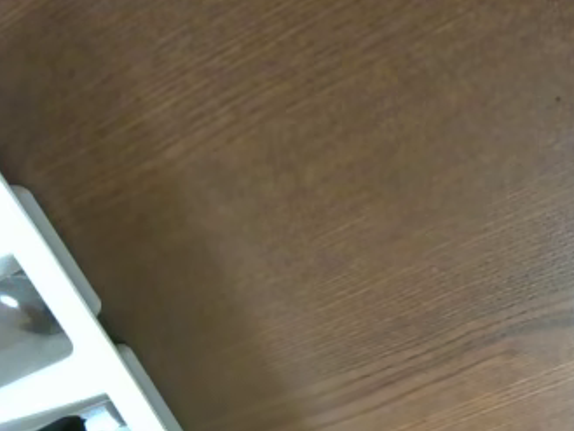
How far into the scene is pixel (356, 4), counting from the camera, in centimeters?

About 27.7 cm

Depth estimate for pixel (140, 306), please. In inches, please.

About 13.8 in

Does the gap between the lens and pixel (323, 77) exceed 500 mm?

No

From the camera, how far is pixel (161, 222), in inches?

About 13.2 in

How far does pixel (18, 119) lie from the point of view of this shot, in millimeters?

About 344 mm

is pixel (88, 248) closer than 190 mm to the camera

No

